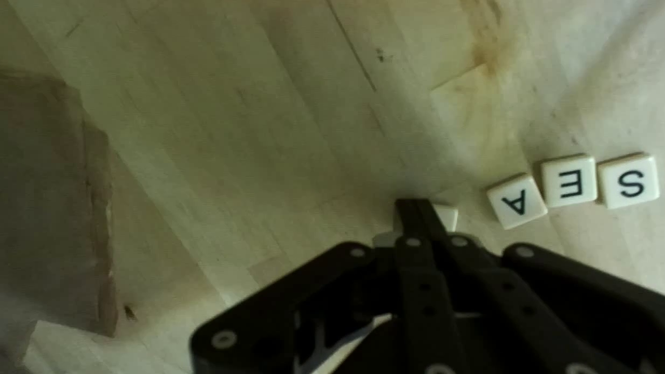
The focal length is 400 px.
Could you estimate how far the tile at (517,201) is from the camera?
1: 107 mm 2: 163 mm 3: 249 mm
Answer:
2
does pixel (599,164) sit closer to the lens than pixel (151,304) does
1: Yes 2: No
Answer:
1
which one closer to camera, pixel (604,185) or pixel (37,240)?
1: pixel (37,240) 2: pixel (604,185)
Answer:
2
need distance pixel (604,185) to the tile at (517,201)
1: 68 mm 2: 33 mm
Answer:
2
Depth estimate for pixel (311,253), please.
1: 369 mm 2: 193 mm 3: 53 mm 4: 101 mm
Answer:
2
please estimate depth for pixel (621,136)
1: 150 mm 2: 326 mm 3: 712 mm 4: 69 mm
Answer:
1
